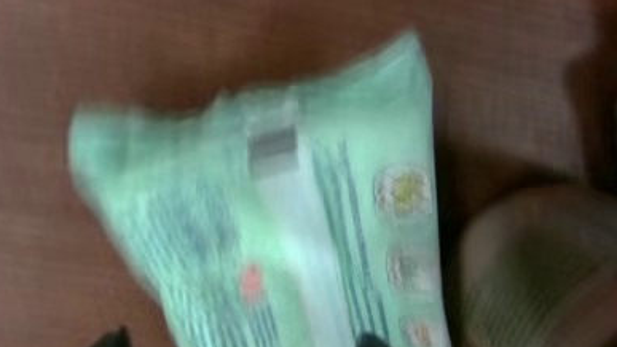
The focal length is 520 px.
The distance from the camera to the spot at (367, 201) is 12.4 cm.
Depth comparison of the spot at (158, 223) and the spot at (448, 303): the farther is the spot at (448, 303).
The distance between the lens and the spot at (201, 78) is 13.3 cm.
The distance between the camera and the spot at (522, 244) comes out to 13.7 cm.
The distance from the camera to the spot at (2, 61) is 12.1 cm.
